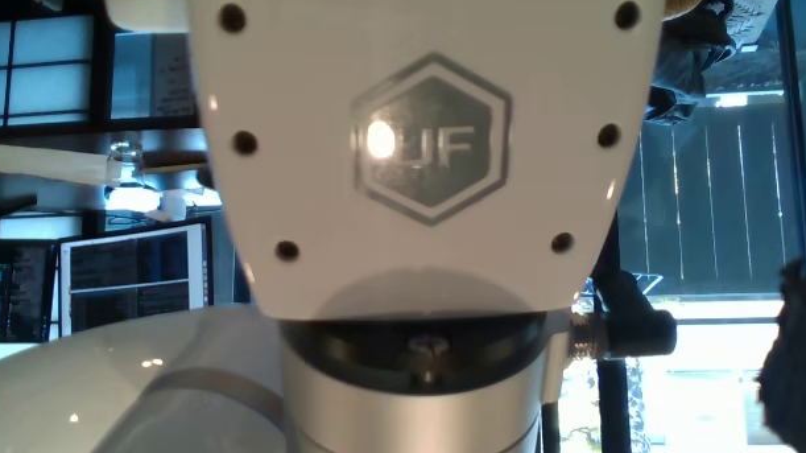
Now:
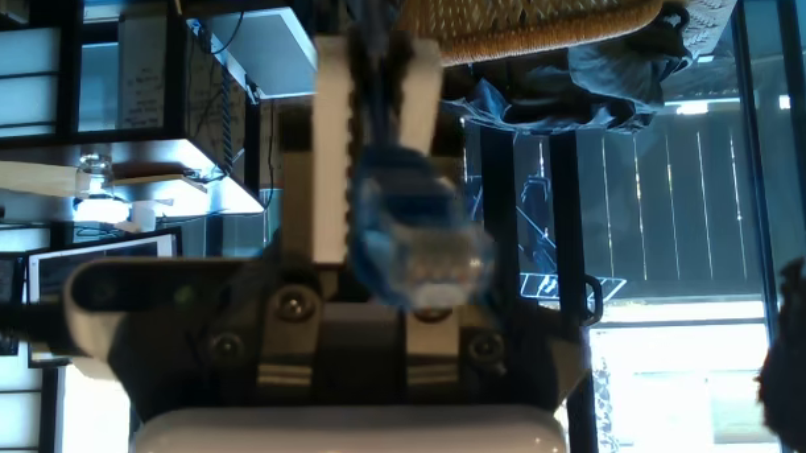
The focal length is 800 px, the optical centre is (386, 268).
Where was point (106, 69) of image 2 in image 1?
[139, 58]
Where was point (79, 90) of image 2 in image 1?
[112, 79]
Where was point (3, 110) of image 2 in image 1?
[37, 97]
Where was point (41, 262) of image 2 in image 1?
[73, 250]
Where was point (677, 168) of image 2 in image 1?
[716, 162]
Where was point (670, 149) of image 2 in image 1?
[710, 143]
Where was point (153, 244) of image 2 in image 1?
[183, 234]
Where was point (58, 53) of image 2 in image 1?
[91, 41]
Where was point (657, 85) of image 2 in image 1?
[699, 74]
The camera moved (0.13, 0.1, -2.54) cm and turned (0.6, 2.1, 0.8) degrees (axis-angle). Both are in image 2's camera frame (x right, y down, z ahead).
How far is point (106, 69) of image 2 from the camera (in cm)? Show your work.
Match in image 1: (139, 58)
Lens distortion: small
Corrected for the turn = (139, 58) rotated by (-0.6, -2.1, -0.8) degrees = (104, 68)
Parallax in x = 104 - 106 = -2 px, too small to triangulate
Depth ≈ 256.2 cm
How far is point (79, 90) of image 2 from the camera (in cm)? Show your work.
Match in image 1: (112, 79)
Lens distortion: small
Corrected for the turn = (112, 79) rotated by (-0.6, -2.1, -0.8) degrees = (77, 89)
Parallax in x = 77 - 79 = -2 px, too small to triangulate
Depth ≈ 254.1 cm
